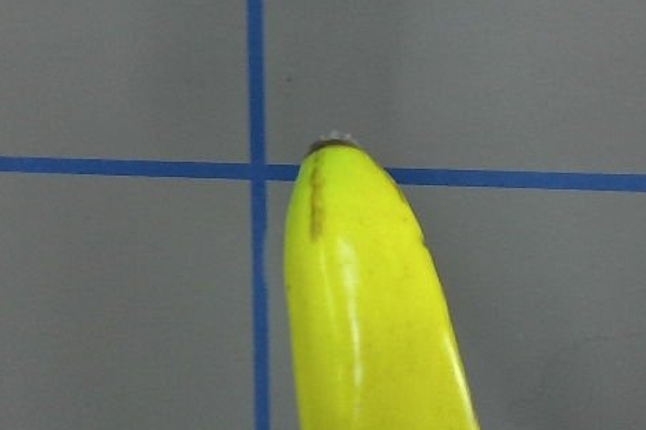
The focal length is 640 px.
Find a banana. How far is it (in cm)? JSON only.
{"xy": [383, 401], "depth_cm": 14.2}
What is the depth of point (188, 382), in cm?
41.7
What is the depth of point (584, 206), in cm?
37.4
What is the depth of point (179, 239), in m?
0.407
